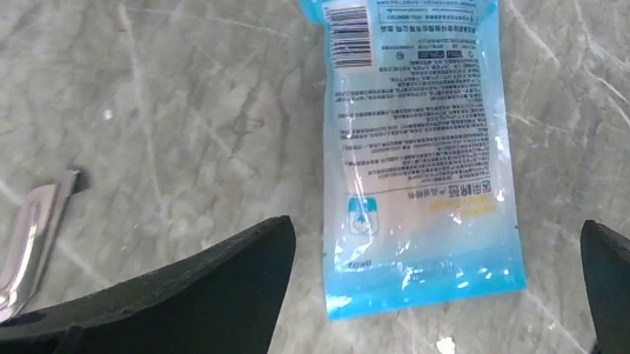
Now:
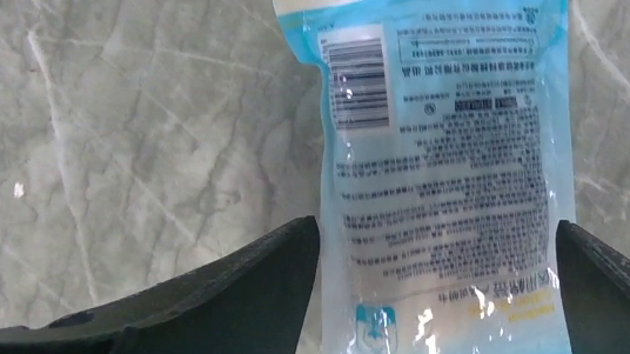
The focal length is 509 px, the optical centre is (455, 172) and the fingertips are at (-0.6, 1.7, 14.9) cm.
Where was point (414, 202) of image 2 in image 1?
[390, 122]
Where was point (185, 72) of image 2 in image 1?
[226, 33]
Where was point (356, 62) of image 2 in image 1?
[349, 22]
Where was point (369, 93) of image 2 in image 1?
[358, 42]
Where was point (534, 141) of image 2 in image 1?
[475, 83]
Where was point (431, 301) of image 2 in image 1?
[403, 197]
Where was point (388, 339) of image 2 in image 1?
[371, 224]
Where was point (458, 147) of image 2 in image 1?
[421, 84]
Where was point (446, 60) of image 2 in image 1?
[411, 22]
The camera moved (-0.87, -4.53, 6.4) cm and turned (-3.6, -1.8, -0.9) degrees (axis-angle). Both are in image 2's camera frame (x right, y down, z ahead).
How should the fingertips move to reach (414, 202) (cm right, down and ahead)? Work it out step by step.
In image 1: (390, 122)
Lens distortion: small
Without the rotation = (390, 122) rotated by (3.6, 1.8, 0.9) degrees = (407, 89)
Shift in y = 89 - 202 = -113 px
Pixels from centre = 89 - 172 = -83 px
Depth = (focal length * move down - pixels from centre * move ahead) / shift = (509 * (-4.53) - (-83) * 6.4) / (-113) = (-2305.77 - (-531.2)) / (-113) = -1774.57 / (-113) = 15.7 cm
Right of the camera = (x - centre x) * depth / focal length = (414 - 455) * 15.7 / 509 = -1.3 cm
Down from the camera = (y - centre y) * depth / focal length = (202 - 172) * 15.7 / 509 = 0.9 cm
Offset = (right, down, depth) - fingertips = (-1.3, 0.9, 15.7) - (-0.6, 1.7, 14.9) = (-0.7, -0.8, 0.8) cm
Is that point where the fingertips would close? maybe
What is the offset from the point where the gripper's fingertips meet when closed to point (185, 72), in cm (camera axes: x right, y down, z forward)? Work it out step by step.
In image 1: (226, 33)
Lens distortion: small
Without the rotation = (226, 33) rotated by (3.6, 1.8, 0.9) degrees = (243, -3)
Shift in y = -3 - 72 = -75 px
Pixels from centre = -3 - 172 = -175 px
Depth = (focal length * move down - pixels from centre * move ahead) / shift = (509 * (-4.53) - (-175) * 6.4) / (-75) = (-2305.77 - (-1120)) / (-75) = -1185.77 / (-75) = 15.8 cm
Right of the camera = (x - centre x) * depth / focal length = (185 - 455) * 15.8 / 509 = -8.4 cm
Down from the camera = (y - centre y) * depth / focal length = (72 - 172) * 15.8 / 509 = -3.1 cm
Offset = (right, down, depth) - fingertips = (-8.4, -3.1, 15.8) - (-0.6, 1.7, 14.9) = (-7.8, -4.8, 0.9) cm
Is that point where the fingertips would close? no
